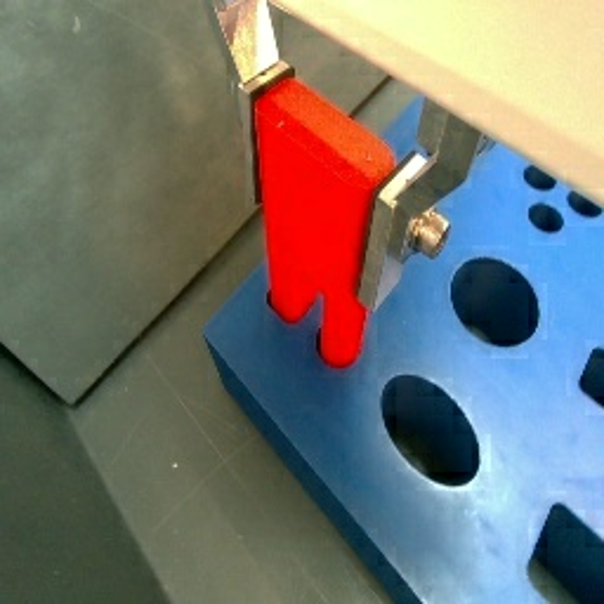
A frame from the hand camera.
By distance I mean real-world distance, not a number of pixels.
The point at (97, 510) lies at a distance from the point at (27, 29) of about 20.9 cm.
The distance from the camera to the point at (317, 182) is 11.9 cm.
Relative to the camera, the point at (27, 29) sits at a depth of 21.4 cm.
The actual distance between the point at (317, 182) and the point at (260, 515) is close to 13.9 cm.
Along the camera's viewing axis, the point at (260, 515) is 19.5 cm out.
Judging by eye, the point at (97, 510) is 18.9 cm from the camera.
